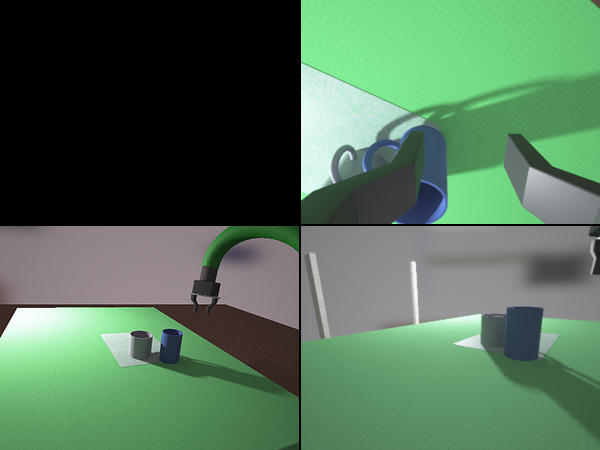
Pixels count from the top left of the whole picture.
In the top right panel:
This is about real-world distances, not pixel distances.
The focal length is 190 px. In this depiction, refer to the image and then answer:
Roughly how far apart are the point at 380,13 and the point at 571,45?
0.256 metres

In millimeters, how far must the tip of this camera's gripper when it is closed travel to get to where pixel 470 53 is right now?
184

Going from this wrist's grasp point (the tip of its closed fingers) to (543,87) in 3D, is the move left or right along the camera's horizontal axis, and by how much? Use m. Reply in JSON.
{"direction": "right", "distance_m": 0.132}

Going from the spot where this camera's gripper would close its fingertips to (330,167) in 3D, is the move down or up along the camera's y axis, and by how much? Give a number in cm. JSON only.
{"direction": "down", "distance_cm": 5.1}

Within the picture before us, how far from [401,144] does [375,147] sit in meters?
0.035

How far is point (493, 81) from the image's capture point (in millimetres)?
275

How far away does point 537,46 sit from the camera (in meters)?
0.255

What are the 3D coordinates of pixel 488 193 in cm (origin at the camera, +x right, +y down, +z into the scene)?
(7.6, 16.2, 37.1)

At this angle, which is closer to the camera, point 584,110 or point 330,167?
point 330,167

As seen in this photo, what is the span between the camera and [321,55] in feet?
0.825

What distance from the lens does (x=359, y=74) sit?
0.865ft

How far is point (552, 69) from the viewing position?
0.269 m

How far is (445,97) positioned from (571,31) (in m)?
0.191

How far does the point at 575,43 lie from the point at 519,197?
0.259 meters

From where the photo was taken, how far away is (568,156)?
338mm

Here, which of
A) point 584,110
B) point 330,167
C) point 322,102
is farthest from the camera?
point 584,110

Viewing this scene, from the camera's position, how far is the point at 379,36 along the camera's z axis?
0.800 ft

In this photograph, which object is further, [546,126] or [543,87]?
[546,126]

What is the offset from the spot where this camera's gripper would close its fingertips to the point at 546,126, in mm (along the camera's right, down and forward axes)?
(151, 4, 206)

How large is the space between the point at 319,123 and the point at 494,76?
0.279m

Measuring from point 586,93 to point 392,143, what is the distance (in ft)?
0.997

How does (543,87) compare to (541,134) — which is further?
(541,134)

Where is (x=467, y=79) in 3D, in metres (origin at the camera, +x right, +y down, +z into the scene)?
(0.025, -0.048, 0.272)

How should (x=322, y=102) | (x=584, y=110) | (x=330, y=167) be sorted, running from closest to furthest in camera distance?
1. (x=330, y=167)
2. (x=322, y=102)
3. (x=584, y=110)

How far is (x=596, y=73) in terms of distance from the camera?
0.274 metres

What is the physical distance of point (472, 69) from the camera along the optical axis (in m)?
0.266

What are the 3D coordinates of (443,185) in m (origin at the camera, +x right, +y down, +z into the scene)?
(-0.008, 0.085, 0.214)
